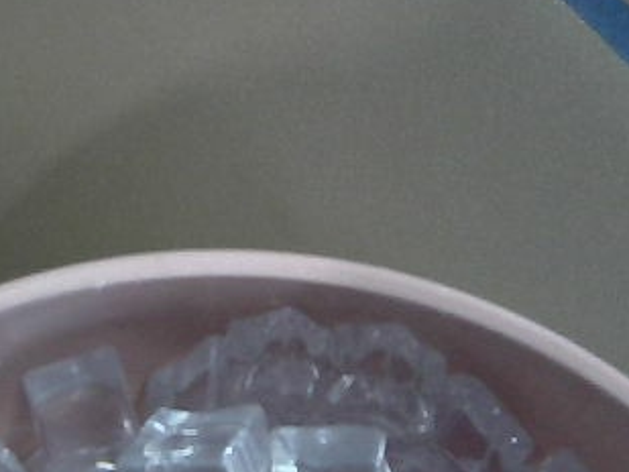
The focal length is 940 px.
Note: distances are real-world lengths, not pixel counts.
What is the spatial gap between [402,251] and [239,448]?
0.247 ft

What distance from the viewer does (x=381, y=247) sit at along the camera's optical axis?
0.762 feet

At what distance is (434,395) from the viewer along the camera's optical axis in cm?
18.8

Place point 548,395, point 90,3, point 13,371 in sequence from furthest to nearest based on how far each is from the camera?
1. point 90,3
2. point 13,371
3. point 548,395

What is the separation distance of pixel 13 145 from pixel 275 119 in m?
0.06

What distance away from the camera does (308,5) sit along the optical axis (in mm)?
226

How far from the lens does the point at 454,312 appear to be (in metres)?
0.14

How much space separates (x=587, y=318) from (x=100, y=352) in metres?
0.12

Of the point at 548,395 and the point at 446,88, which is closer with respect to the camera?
the point at 548,395

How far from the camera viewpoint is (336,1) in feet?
0.74

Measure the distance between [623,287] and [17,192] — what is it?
0.493 feet

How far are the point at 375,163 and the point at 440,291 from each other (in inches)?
3.83

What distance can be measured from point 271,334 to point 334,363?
1.4 cm

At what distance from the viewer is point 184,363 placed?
195 mm

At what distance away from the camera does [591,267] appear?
23.7cm

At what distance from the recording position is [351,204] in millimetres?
231

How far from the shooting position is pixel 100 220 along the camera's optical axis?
0.23 metres

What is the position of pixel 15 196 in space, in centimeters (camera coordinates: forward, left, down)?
(22.4, 7.3, -1.0)

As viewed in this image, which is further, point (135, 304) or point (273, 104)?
point (273, 104)

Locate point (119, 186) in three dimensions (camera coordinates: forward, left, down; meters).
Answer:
(0.226, 0.048, -0.012)

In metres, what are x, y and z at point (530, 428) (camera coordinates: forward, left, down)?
(0.187, -0.041, 0.037)

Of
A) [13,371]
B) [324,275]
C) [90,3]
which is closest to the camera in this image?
[324,275]

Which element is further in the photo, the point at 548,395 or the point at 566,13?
the point at 566,13
